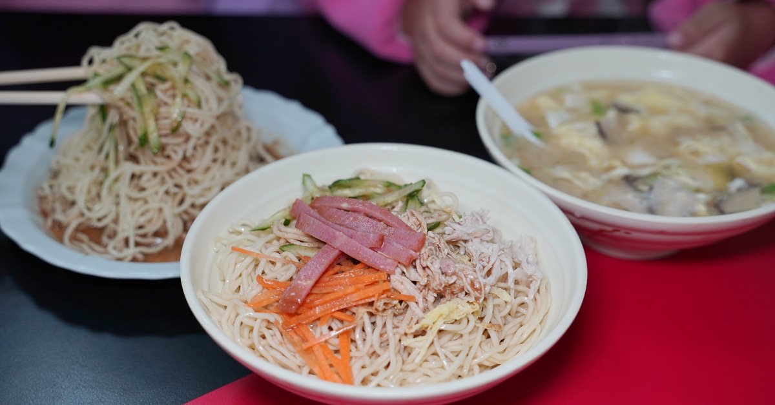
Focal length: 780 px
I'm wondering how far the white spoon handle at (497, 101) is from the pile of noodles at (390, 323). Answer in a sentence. That's roughly 0.186 metres.
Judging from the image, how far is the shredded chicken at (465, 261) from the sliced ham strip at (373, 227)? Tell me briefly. Straight line: 0.044 metres.
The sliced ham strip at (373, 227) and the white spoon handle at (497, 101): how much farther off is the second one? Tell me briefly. Just about 0.119 metres.
